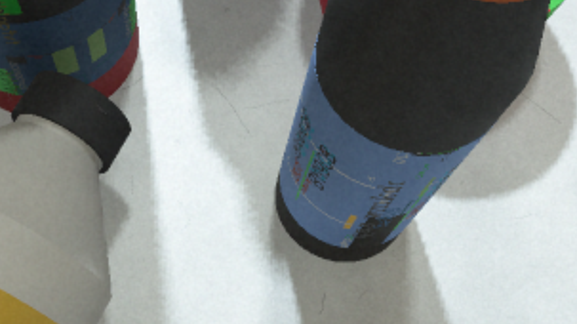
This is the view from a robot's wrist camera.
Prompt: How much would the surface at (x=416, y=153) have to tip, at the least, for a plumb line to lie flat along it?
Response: Approximately 1°

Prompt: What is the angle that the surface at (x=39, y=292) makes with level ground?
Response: Approximately 45°

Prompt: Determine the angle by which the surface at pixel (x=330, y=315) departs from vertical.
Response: Approximately 90°

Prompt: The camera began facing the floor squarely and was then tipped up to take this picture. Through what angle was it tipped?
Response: Approximately 25°

